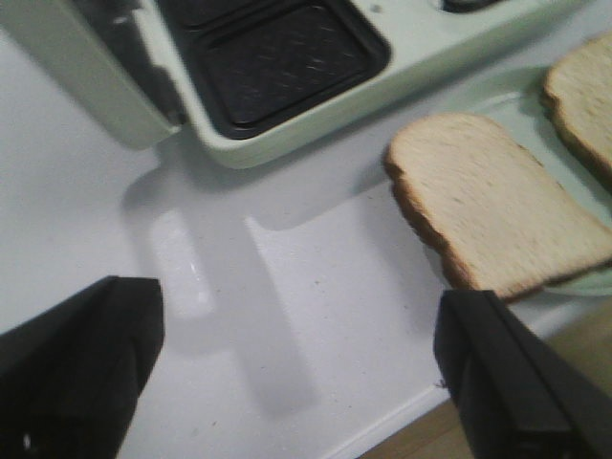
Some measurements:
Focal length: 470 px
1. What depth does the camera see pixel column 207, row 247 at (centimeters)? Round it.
approximately 34 cm
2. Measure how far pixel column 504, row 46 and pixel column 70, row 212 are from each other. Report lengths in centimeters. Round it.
approximately 37 cm
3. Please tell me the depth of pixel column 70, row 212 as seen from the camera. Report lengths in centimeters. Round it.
approximately 38 cm
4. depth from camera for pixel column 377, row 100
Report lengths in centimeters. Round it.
approximately 34 cm
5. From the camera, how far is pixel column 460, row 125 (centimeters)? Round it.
approximately 32 cm
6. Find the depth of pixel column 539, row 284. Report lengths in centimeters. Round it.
approximately 25 cm
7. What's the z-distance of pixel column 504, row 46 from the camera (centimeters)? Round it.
approximately 36 cm
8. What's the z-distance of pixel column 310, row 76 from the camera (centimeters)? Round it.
approximately 34 cm
